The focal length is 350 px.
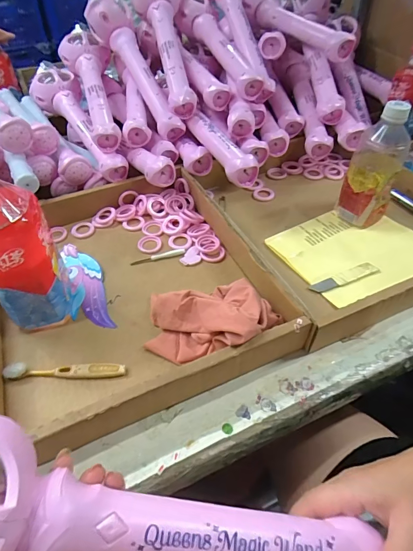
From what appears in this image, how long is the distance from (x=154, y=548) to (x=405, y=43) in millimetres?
885

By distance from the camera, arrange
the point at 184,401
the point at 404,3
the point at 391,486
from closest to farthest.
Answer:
the point at 391,486
the point at 184,401
the point at 404,3

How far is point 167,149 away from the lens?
604 mm

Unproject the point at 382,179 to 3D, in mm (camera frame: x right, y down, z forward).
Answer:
(252, -139, 515)

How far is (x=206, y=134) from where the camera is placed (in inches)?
22.49

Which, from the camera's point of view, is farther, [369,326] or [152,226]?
[152,226]

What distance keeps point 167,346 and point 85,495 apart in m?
0.200

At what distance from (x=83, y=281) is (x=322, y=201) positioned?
426 millimetres

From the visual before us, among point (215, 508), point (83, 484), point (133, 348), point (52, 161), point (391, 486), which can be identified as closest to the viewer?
point (83, 484)

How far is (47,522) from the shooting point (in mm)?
212

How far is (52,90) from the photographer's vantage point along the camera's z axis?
654mm

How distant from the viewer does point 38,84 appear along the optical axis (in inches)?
25.99

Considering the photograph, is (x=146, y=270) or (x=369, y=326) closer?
(x=369, y=326)

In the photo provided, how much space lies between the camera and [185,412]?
1.283 feet

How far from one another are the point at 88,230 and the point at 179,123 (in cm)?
24.1

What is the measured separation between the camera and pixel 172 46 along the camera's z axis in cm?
60.8

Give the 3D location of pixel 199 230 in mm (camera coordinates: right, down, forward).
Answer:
(-12, -74, 566)

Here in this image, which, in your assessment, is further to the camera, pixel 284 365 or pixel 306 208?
pixel 306 208

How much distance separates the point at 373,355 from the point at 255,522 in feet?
0.800

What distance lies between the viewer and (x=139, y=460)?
356 mm

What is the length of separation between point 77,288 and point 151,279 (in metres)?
0.106

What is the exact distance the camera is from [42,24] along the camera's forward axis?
1681 mm

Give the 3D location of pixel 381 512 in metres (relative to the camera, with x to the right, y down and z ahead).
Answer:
(0.132, 0.179, 0.293)
